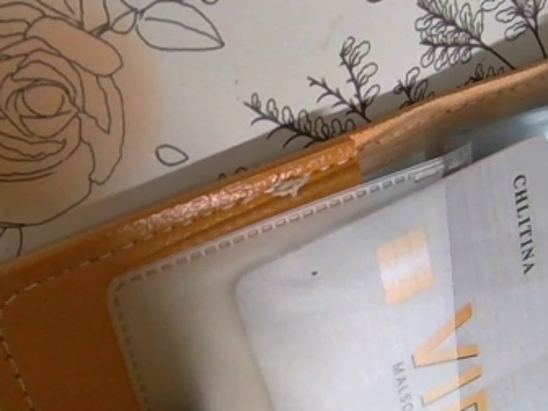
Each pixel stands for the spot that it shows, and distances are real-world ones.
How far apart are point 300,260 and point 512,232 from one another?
0.039m

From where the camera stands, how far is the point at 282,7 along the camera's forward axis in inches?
3.39

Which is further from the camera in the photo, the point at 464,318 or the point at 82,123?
the point at 464,318

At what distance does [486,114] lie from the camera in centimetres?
10.9

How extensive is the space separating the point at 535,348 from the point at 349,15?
69mm

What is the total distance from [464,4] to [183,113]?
50 millimetres

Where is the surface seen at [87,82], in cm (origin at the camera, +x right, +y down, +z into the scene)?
(-2.2, -1.5, 7.4)

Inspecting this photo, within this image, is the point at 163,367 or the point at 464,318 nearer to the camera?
the point at 163,367

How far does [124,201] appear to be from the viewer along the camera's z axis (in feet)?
0.267

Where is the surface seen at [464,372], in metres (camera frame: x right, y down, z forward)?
(0.032, 0.028, 0.112)

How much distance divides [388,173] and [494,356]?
0.040 m

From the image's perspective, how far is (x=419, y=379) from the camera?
107mm

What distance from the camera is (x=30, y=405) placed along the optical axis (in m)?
0.079

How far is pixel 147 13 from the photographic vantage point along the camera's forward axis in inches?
2.99

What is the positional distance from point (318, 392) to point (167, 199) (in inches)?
1.52

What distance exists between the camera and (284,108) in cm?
9.1

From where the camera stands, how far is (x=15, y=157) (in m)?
0.072

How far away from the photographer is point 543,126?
107mm

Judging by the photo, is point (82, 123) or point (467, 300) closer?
point (82, 123)

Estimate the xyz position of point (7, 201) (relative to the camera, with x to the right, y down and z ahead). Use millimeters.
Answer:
(-32, -1, 73)
